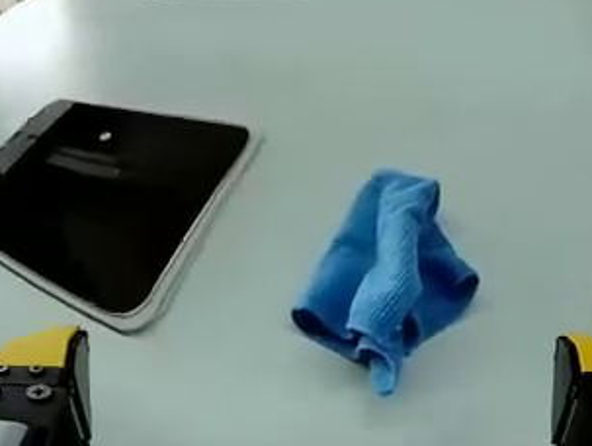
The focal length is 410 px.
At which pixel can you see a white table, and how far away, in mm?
(532, 90), 303 mm

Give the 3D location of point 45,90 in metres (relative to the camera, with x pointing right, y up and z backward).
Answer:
(-0.276, 0.133, -0.373)

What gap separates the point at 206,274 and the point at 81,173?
134mm

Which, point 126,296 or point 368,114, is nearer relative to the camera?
point 126,296

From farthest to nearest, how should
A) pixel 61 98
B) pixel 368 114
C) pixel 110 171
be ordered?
pixel 61 98 → pixel 368 114 → pixel 110 171

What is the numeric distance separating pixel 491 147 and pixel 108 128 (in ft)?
0.952

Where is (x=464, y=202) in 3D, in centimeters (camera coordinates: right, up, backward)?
(9.9, 1.0, -23.0)

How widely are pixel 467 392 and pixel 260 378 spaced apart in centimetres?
9.1

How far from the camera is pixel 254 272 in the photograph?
0.690ft

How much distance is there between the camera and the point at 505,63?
336mm

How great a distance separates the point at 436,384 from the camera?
0.164 meters

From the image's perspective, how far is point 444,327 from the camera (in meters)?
0.181

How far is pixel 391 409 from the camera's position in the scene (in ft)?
0.522

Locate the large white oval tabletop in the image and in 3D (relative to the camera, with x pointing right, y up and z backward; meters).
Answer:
(473, 51), at (0.178, 0.164, -0.354)

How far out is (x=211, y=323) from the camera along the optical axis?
0.632 ft

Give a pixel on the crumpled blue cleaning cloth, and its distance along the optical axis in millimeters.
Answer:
(389,276), 157 millimeters

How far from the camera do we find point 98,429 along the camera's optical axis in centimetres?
15.6

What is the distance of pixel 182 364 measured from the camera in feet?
0.587

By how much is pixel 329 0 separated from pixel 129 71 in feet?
0.879

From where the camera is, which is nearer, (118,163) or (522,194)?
(522,194)
